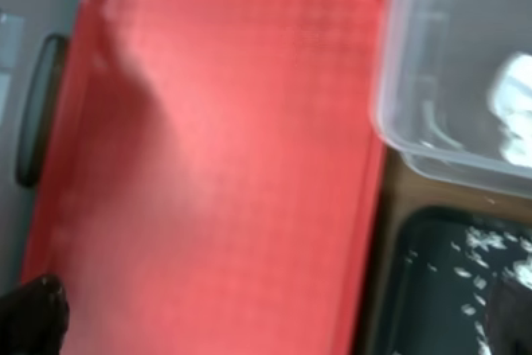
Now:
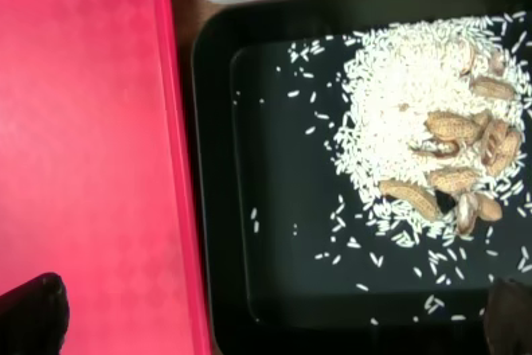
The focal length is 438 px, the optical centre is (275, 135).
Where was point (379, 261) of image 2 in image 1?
out of view
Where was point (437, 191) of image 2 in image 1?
out of view
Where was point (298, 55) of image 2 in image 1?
[478, 243]
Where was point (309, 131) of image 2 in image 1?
[469, 311]
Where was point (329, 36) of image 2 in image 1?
[512, 237]
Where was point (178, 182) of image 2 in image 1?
[340, 307]
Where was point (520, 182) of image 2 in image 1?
out of view
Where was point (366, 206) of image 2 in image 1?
out of view
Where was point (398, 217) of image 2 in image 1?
out of view
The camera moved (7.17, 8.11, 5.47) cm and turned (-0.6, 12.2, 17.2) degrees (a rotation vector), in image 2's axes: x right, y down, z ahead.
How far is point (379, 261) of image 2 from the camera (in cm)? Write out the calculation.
Same point in image 1: out of view, so can't triangulate
Depth by eye ≈ 24.1 cm
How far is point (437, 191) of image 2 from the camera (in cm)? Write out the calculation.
Same point in image 1: out of view, so can't triangulate
Depth by eye ≈ 23.6 cm
